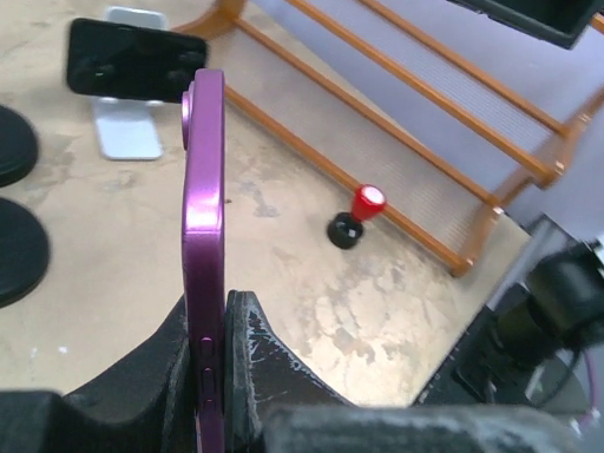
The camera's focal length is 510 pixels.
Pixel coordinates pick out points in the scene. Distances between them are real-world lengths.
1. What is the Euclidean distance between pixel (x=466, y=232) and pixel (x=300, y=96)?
30.6 cm
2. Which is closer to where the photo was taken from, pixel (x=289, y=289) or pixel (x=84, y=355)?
Pixel (x=84, y=355)
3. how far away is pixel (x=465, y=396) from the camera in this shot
52.9 cm
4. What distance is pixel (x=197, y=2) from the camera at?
81.8 cm
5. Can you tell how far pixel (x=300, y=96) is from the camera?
75.9 cm
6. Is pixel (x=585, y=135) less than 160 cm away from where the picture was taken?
Yes
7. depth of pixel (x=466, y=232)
70.7 cm
